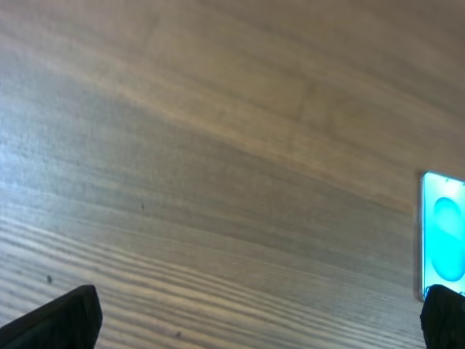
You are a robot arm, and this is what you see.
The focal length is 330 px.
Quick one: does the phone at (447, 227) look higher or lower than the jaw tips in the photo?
Higher.

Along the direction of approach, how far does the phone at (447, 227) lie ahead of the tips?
About 24.5cm.

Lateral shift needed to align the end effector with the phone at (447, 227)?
20.7cm to the right.

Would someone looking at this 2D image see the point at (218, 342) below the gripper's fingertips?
Yes.

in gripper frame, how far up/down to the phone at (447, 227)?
13.5cm down.

